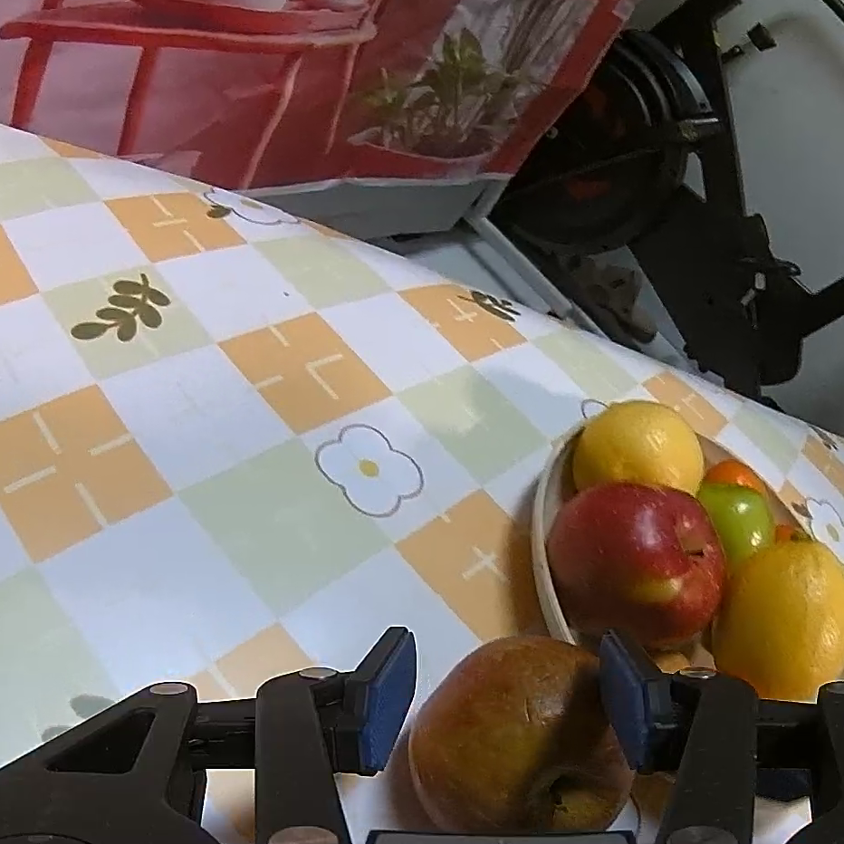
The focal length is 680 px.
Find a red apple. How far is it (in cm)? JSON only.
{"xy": [635, 566], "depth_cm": 21.2}
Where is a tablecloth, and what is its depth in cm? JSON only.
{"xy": [110, 462], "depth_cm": 19.5}
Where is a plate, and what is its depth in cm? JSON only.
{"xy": [544, 525], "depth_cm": 25.1}
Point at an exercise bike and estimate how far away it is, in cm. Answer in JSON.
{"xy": [743, 235], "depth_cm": 96.5}
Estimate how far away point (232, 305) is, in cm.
26.3
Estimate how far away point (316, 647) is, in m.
0.199
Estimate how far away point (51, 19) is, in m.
0.379
